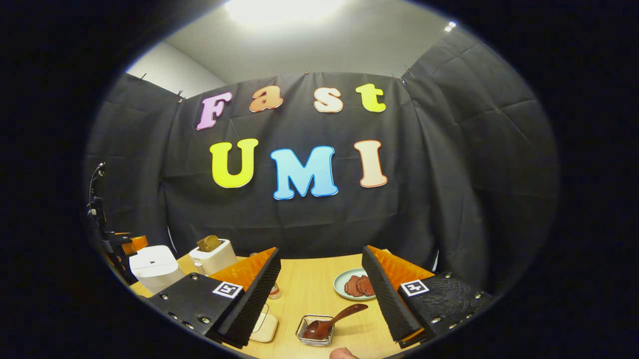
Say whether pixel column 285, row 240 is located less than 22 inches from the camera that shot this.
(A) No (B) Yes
A
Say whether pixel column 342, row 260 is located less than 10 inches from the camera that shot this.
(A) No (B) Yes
A
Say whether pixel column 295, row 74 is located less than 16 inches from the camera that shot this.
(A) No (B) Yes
A
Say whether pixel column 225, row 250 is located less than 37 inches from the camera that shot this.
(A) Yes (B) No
A
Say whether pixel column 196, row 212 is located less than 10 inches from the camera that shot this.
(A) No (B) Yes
A
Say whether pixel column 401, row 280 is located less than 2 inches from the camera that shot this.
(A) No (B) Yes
A
